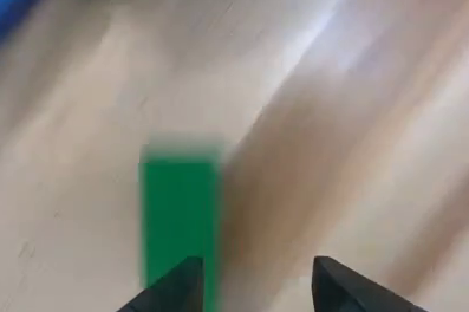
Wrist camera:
> Down or up — which way should the gripper shift in the frame to retreat from the green block @ 181,218?
Down.
> which way from the green block @ 181,218 is the gripper in the image, left or right?
Right.
